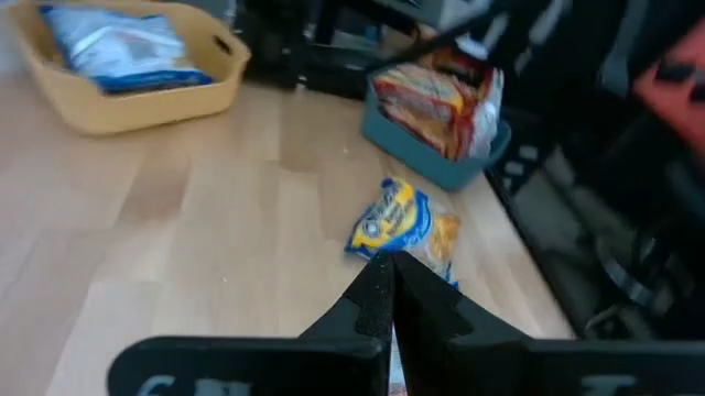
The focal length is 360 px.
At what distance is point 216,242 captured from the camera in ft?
1.097

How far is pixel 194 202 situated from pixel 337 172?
0.180m

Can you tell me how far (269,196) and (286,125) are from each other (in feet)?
0.470

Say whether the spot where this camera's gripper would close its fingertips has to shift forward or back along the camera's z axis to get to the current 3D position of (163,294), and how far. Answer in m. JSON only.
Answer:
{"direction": "forward", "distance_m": 0.176}

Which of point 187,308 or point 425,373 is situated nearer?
point 425,373

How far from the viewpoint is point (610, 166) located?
7.420 ft

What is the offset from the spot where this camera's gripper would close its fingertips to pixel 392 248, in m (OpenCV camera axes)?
(0.028, 0.029, 0.260)

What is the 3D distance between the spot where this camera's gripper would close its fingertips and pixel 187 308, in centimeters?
23.6

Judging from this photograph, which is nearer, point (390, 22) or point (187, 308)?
point (187, 308)

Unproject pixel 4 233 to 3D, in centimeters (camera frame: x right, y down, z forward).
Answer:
(-27.5, 2.5, 27.7)

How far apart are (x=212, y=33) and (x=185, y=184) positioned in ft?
0.794

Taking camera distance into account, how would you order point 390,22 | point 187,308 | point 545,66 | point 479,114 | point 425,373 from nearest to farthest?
point 425,373 → point 187,308 → point 479,114 → point 545,66 → point 390,22

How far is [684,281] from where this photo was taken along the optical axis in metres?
1.691

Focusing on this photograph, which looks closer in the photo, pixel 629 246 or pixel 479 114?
pixel 479 114

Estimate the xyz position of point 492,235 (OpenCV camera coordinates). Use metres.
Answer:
(0.184, 0.046, 0.479)

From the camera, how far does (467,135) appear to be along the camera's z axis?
1.454 feet

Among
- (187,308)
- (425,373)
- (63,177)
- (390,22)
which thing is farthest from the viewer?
(390,22)

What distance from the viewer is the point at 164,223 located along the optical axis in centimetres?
32.9

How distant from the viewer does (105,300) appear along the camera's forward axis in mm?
267

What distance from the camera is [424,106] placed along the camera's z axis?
1.543 ft

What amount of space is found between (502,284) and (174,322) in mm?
348

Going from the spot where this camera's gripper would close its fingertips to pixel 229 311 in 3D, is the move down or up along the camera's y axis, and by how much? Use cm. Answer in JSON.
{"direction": "down", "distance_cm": 7.2}

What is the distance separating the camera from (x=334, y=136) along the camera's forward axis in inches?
20.37

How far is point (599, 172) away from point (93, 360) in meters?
2.784

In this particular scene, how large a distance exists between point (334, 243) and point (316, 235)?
0.067 ft

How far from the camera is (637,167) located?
6.813ft

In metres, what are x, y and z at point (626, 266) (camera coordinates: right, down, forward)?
(1.402, 0.336, 1.829)
